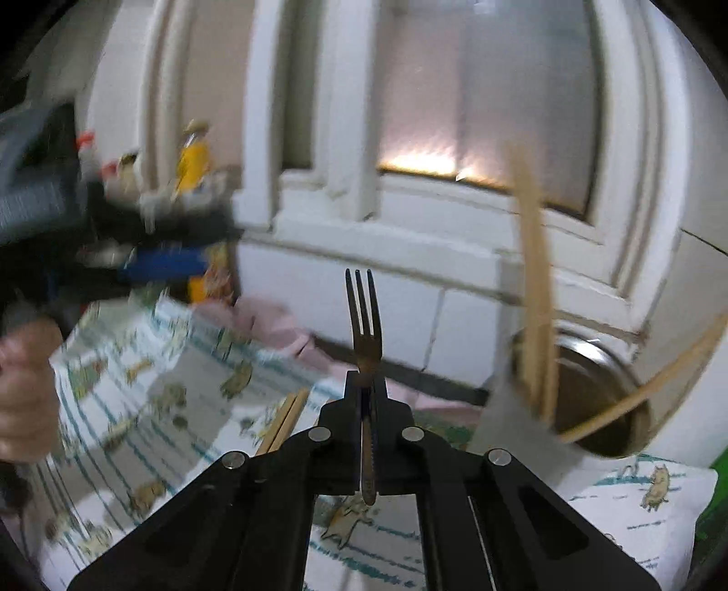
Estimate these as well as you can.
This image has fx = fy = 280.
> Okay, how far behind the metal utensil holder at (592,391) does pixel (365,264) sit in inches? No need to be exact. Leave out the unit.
6
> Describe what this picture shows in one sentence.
A black gripper holds a fork upright over a patterned cloth by a white-framed window, with a metal container holding wooden sticks to the right.
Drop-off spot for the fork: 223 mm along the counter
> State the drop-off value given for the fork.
223 mm along the counter
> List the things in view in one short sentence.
There is a fork, a black gripper, a metal container, wooden sticks, a patterned cloth, a yellow bottle, a window and part of a hand.
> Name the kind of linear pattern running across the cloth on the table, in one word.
Stripes
